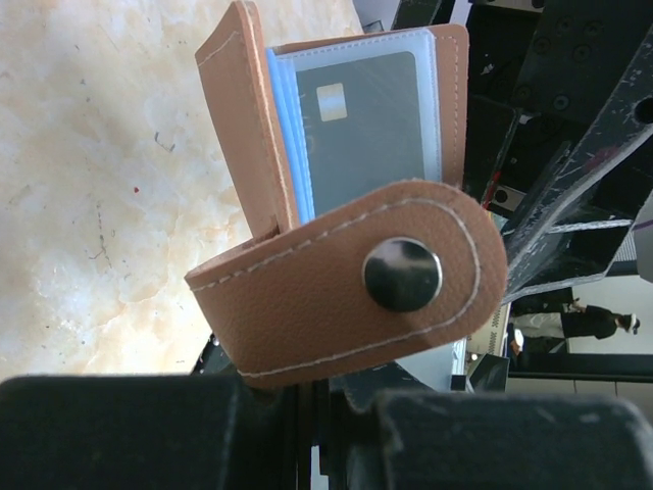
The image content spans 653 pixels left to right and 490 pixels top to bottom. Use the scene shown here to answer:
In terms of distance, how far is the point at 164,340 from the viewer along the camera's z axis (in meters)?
0.253

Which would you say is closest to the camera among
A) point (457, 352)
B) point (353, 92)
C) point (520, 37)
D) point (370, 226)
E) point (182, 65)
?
point (370, 226)

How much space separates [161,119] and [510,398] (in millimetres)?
274

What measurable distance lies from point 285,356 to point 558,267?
0.134 metres

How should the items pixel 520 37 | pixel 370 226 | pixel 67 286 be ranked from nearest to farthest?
pixel 370 226, pixel 520 37, pixel 67 286

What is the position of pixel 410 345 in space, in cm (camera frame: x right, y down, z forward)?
(1.2, 1.4, 6.4)

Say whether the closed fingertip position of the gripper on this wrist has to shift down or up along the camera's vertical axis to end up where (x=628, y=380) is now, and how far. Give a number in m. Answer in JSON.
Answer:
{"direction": "down", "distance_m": 1.089}

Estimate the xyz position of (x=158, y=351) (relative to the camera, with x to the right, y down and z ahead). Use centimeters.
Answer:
(-9.6, 6.1, 24.8)

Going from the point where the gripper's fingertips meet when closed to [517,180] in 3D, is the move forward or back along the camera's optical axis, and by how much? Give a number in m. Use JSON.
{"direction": "forward", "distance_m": 0.049}

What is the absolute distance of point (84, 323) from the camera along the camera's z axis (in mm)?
211

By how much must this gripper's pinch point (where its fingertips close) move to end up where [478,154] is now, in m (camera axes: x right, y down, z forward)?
(0.069, -0.058, 0.043)

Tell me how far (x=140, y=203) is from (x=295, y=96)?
6.84 inches

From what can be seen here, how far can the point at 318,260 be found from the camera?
63 mm

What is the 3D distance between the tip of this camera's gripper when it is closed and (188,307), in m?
0.148

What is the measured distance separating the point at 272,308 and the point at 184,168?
9.27 inches

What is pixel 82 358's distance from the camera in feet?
0.683

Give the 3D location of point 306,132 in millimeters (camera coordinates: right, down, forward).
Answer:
(-5, -27, 106)

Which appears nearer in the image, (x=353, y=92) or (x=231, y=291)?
(x=231, y=291)

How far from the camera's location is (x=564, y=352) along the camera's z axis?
12.823 feet

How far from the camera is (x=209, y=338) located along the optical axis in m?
0.284

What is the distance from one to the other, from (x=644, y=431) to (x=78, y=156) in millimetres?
242

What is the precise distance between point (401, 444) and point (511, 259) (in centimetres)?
10.8

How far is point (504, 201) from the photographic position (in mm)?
201

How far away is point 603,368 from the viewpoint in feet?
12.223

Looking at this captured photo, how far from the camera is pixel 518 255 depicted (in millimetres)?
131

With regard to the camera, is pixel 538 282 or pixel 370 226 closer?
pixel 370 226

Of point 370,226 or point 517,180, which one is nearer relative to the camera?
point 370,226
